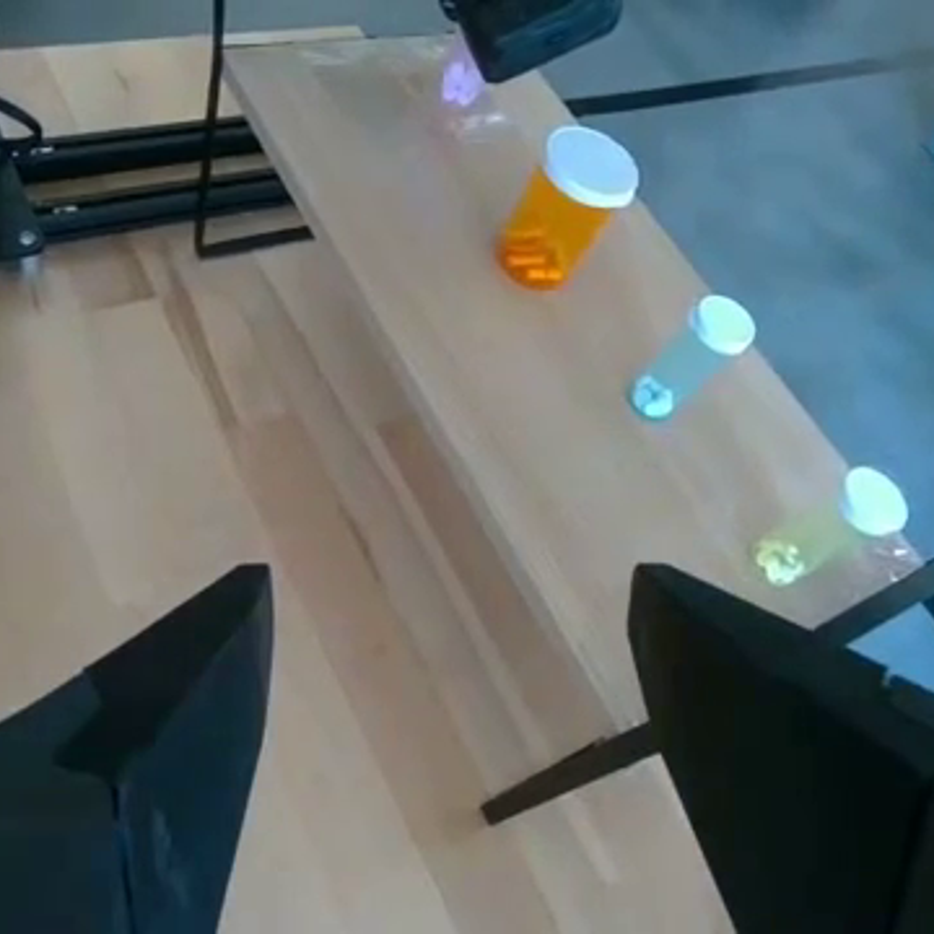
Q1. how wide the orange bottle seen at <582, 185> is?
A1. That'd be about 39 mm.

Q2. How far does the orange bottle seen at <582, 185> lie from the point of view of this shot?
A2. It's about 370 mm away.

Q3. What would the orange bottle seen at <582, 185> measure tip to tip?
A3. I'd put the orange bottle seen at <582, 185> at 76 mm.

